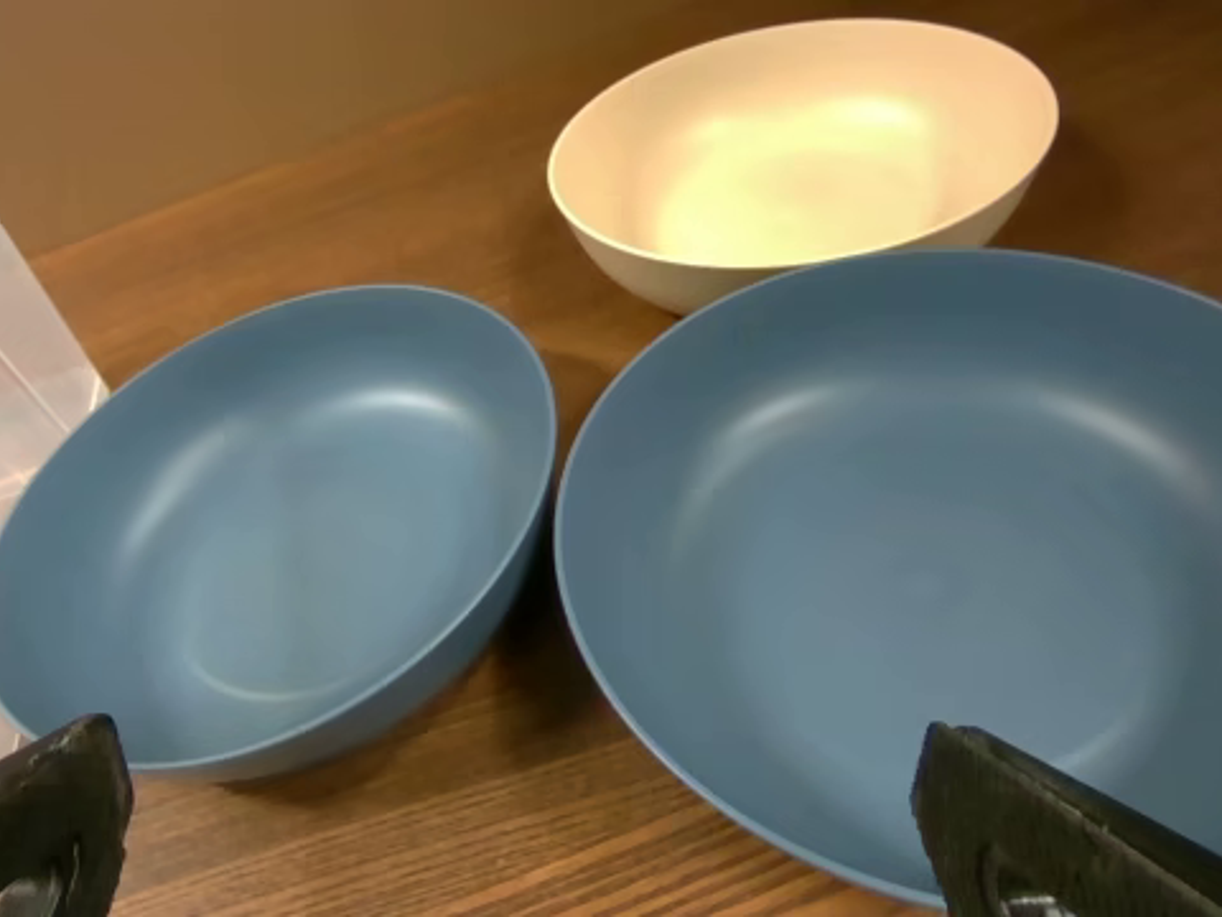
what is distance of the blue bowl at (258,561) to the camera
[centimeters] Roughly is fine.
31
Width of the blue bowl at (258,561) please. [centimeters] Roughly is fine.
19
